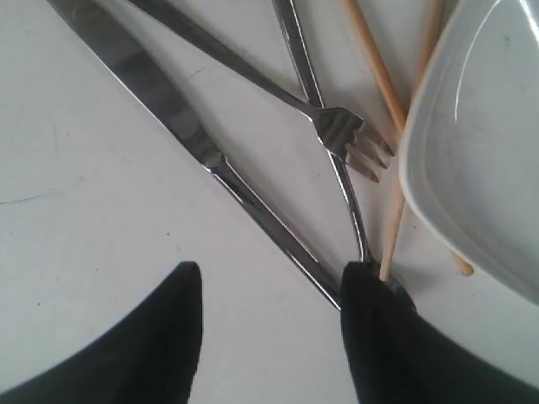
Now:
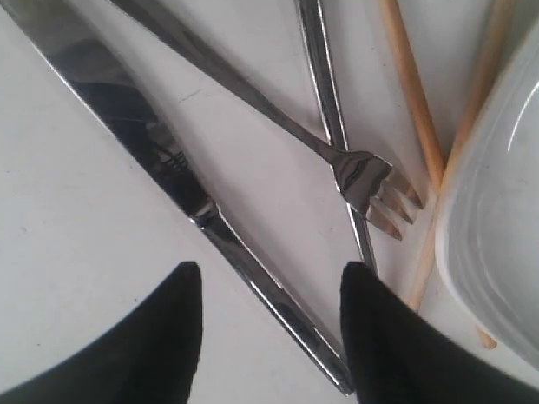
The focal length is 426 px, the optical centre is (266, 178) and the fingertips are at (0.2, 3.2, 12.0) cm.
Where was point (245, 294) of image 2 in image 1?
[253, 228]
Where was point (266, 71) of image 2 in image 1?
[254, 50]
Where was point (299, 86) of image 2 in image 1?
[281, 59]
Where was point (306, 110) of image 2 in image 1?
[288, 78]
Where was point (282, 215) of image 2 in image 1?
[277, 164]
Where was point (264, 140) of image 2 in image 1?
[257, 103]
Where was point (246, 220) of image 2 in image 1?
[249, 168]
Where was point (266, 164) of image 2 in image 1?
[261, 123]
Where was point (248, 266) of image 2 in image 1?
[254, 206]
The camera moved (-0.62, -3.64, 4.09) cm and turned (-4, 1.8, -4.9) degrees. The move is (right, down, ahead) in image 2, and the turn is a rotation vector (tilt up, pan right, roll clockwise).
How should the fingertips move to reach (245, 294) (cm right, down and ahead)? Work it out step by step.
In image 1: (253, 228)
Lens distortion: small
Corrected for the turn = (253, 228) rotated by (4, -1.8, 4.9) degrees = (237, 196)
Disparity in y = 196 - 294 = -98 px
Pixels from centre = 196 - 178 = 18 px
Depth = (focal length × move down - pixels from centre × move ahead) / disparity = (426 × (-3.64) - 18 × 4.09) / (-98) = (-1550.64 - 73.62) / (-98) = -1624.26 / (-98) = 16.6 cm
Right of the camera = (x - centre x) × depth / focal length = (245 - 266) × 16.6 / 426 = -0.8 cm
Down from the camera = (y - centre y) × depth / focal length = (294 - 178) × 16.6 / 426 = 4.5 cm
From the fingertips = (right, down, depth) - fingertips = (-0.8, 4.5, 16.6) - (0.2, 3.2, 12.0) = (-1.0, 1.3, 4.6) cm
Between the fingers? no
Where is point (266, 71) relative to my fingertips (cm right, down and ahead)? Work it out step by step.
In image 1: (254, 50)
Lens distortion: small
Corrected for the turn = (254, 50) rotated by (4, -1.8, 4.9) degrees = (253, 16)
Disparity in y = 16 - 71 = -55 px
Pixels from centre = 16 - 178 = -162 px
Depth = (focal length × move down - pixels from centre × move ahead) / disparity = (426 × (-3.64) - (-162) × 4.09) / (-55) = (-1550.64 - (-662.58)) / (-55) = -888.06 / (-55) = 16.1 cm
Right of the camera = (x - centre x) × depth / focal length = (266 - 266) × 16.1 / 426 = 0.0 cm
Down from the camera = (y - centre y) × depth / focal length = (71 - 178) × 16.1 / 426 = -4.0 cm
From the fingertips = (right, down, depth) - fingertips = (0.0, -4.0, 16.1) - (0.2, 3.2, 12.0) = (-0.2, -7.2, 4.1) cm
Between the fingers? no
